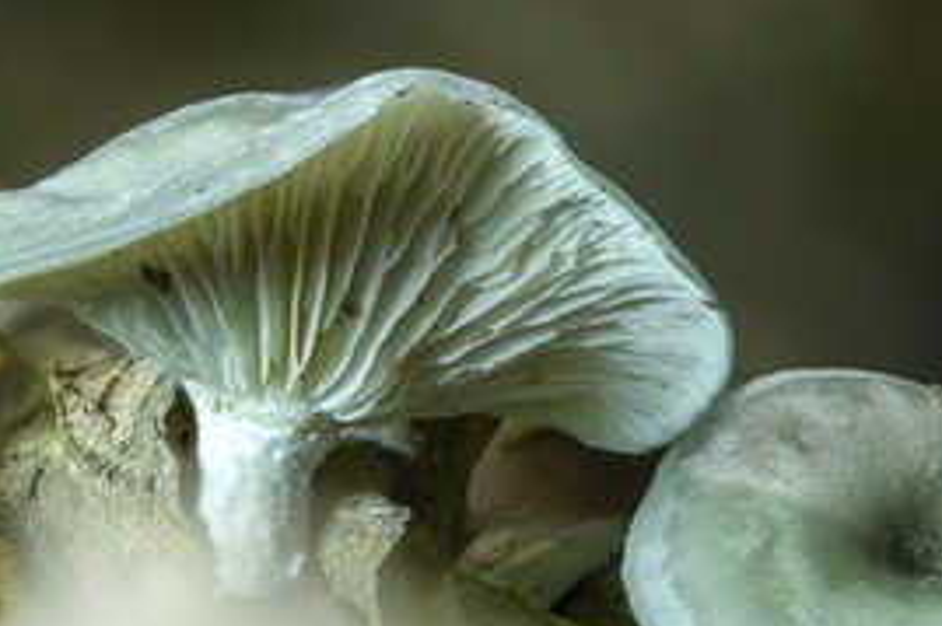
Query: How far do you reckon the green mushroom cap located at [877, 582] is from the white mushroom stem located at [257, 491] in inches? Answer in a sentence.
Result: Taking depth into account, the green mushroom cap located at [877, 582] and the white mushroom stem located at [257, 491] are 1.9 in apart.
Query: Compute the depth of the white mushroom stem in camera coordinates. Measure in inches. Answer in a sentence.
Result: The range from the camera to the white mushroom stem is 4.8 in.
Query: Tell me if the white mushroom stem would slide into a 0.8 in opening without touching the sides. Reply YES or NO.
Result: YES.
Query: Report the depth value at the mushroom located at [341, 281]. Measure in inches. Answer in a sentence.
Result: The distance between the camera and the mushroom located at [341, 281] comes out to 4.3 in.
